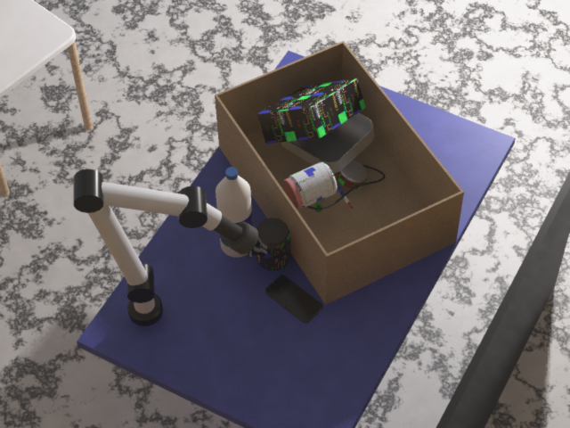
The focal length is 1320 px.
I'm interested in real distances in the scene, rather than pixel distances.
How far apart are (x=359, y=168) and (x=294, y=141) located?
0.663 ft

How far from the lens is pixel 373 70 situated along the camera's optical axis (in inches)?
185.85

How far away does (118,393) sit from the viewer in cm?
397.0

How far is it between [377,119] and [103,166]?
121.1 cm

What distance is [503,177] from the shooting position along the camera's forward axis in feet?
14.530

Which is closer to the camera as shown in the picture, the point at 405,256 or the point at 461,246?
the point at 405,256

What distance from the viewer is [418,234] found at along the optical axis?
3.375 m

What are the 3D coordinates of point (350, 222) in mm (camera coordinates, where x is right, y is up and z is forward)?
(176, -23, 3551)

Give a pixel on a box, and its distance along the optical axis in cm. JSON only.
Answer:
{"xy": [311, 111], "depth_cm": 342.1}

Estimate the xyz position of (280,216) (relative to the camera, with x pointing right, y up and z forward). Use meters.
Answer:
(-0.010, -0.006, 3.440)

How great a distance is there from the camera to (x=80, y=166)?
448.5 centimetres

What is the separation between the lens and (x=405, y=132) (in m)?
3.502

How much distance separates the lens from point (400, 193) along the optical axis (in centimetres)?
360.5

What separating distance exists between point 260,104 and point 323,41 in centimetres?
121.1

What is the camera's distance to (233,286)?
135.41 inches

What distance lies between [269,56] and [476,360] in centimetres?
191.1

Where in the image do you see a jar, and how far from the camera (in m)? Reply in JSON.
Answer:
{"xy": [274, 243], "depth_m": 3.366}

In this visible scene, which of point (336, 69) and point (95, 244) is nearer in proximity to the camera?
point (336, 69)

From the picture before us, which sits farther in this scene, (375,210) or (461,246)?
(461,246)
